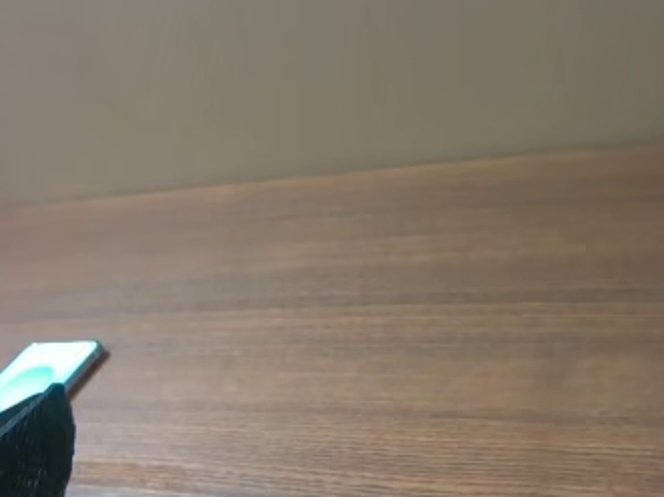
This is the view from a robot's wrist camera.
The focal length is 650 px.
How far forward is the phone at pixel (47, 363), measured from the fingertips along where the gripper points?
That'd be 293mm.
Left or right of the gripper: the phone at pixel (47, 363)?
Hmm, left.
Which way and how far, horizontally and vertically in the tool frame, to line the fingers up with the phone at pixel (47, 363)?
Move the gripper 243mm to the left and 233mm down.
